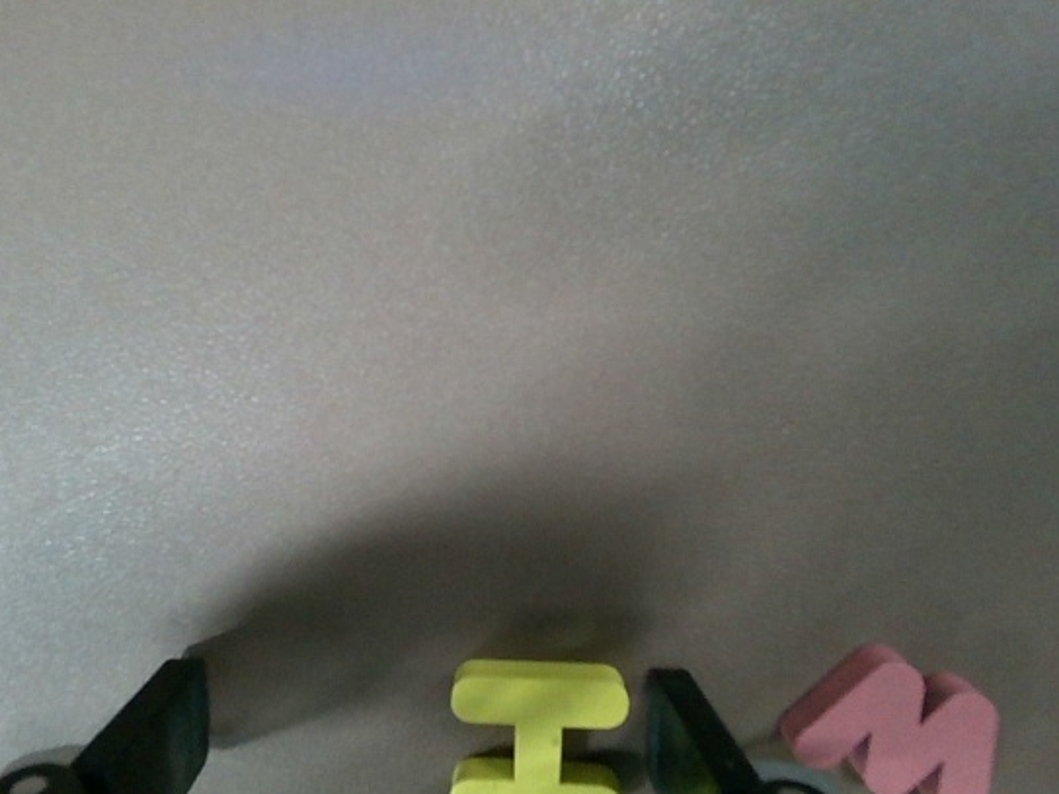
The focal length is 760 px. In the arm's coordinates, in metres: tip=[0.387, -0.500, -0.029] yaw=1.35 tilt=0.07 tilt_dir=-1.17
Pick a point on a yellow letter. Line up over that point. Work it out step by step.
Yellow letter: at (539, 767)
Going straight down, the gripper lands at: (428, 703)
Gap right in the image ≈ 0.023 m
Gap up in the image ≈ 0.001 m
Image right, in the arm's axes = (cos(yaw), sin(yaw)) = (cos(1.35), sin(1.35)) = (0.219, 0.976)
Image up, in the arm's axes = (-sin(yaw), cos(yaw)) = (-0.976, 0.219)
Move = gap right × image right + gap up × image up = 0.023 × (0.219, 0.976) + 0.001 × (-0.976, 0.219) = (0.004, 0.023) m
New position = tip + move = (0.387, -0.500) + (0.004, 0.023) = (0.391, -0.477) m
Length of the move = √(0.004² + 0.023²) = 0.023 m
Lined up already (within 0.02 m)? 0.023 ≥ 0.02, so no
